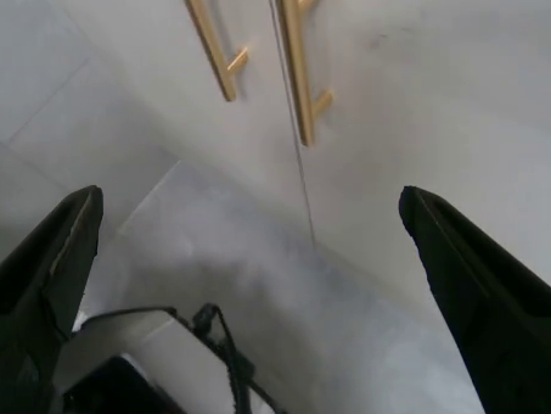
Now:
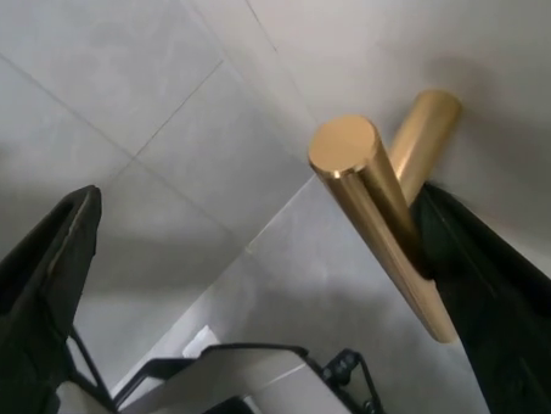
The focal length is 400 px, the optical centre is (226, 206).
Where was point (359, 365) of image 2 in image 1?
[216, 315]
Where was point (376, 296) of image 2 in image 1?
[234, 264]
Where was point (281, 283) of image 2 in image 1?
[152, 258]
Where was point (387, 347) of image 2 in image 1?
[241, 301]
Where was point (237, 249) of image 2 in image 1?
[110, 230]
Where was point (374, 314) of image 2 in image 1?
[231, 276]
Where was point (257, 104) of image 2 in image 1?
[123, 97]
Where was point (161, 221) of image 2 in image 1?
[33, 207]
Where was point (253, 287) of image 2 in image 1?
[127, 265]
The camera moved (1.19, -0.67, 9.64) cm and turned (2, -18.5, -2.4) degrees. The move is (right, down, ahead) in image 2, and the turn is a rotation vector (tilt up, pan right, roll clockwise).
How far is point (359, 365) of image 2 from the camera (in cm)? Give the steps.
Same point in image 1: (216, 315)
Lens distortion: small
With the camera's turn undone = (216, 315) rotated by (-2, 18.5, 2.4) degrees = (344, 338)
Shift in y = 338 - 365 = -27 px
Pixels from centre = 338 - 206 = 132 px
Depth = (focal length × move down - pixels from centre × move ahead) / shift = (400 × (-0.67) - 132 × 9.64) / (-27) = (-268 - 1272.48) / (-27) = -1540.48 / (-27) = 57.1 cm
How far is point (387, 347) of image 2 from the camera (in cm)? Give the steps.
Same point in image 1: (241, 301)
Lens distortion: small
With the camera's turn undone = (241, 301) rotated by (-2, 18.5, 2.4) degrees = (373, 326)
Shift in y = 326 - 347 = -21 px
Pixels from centre = 326 - 206 = 120 px
Depth = (focal length × move down - pixels from centre × move ahead) / shift = (400 × (-0.67) - 120 × 9.64) / (-21) = (-268 - 1156.8) / (-21) = -1424.8 / (-21) = 67.8 cm
